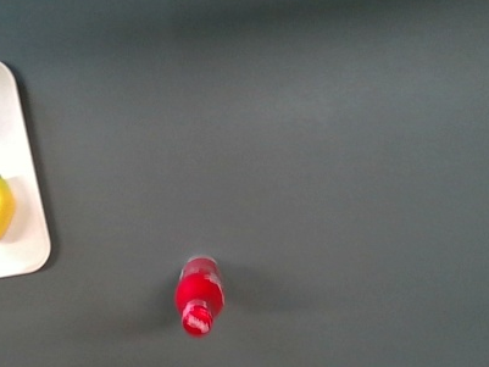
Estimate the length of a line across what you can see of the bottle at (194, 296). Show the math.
Real span ≈ 4.8 cm
Opposite edges: (176, 296), (223, 296)
Span in pixels = 223 - 176 = 47 px
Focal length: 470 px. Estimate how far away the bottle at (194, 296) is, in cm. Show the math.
Distance = focal length × real span / span in pixels = 470 × 4.8 / 47 = 48.0 cm
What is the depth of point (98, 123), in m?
0.564
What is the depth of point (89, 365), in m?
0.609
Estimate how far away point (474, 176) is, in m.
0.564
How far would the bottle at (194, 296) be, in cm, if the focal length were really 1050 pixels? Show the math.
Distance = focal length × real span / span in pixels = 1050 × 4.8 / 47 = 107.2 cm
